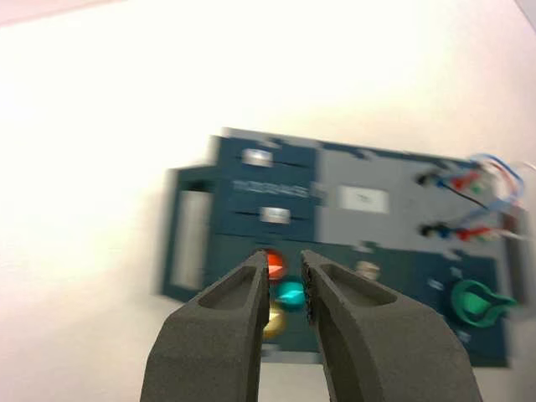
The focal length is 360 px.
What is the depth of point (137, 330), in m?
0.380
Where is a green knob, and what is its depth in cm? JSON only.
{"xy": [480, 305], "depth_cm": 34.2}
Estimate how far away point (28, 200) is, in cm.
39.3
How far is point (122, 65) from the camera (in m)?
0.455
